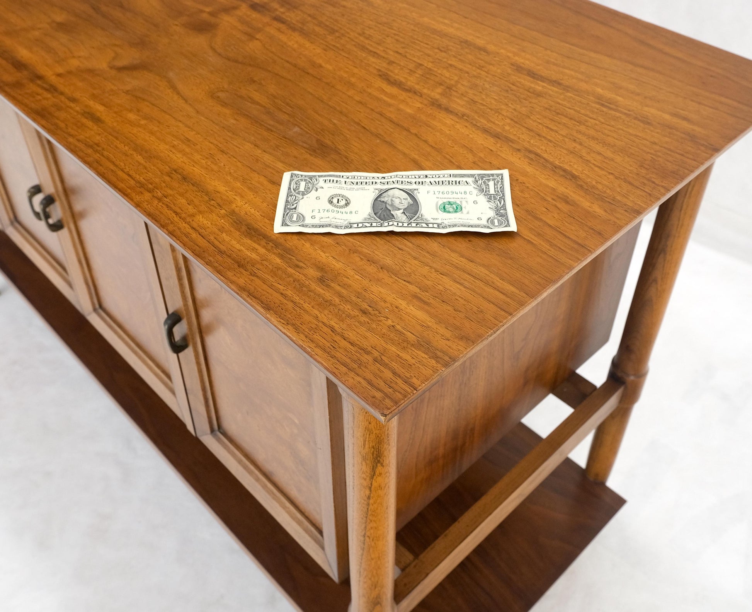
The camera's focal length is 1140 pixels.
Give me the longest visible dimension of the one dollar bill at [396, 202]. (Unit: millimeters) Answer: roughly 156 mm
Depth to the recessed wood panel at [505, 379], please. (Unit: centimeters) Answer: roughly 90.5 cm
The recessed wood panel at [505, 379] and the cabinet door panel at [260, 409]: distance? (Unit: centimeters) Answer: roughly 19.5 cm
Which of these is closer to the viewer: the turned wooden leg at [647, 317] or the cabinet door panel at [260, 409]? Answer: the cabinet door panel
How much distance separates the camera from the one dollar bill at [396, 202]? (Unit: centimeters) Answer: roughly 76.0 cm
